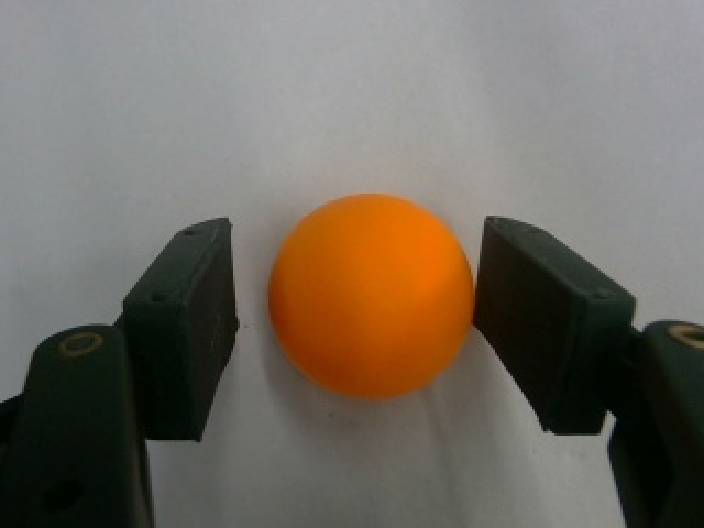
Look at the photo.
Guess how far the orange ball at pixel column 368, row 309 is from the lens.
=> roughly 8.3 cm
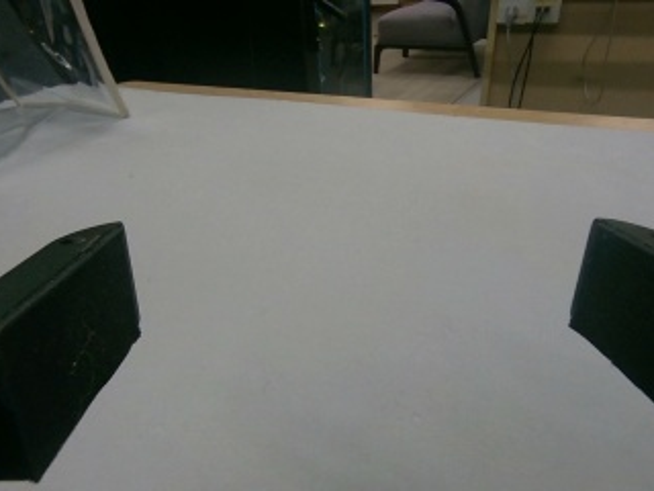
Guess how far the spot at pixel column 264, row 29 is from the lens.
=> roughly 122.1 cm
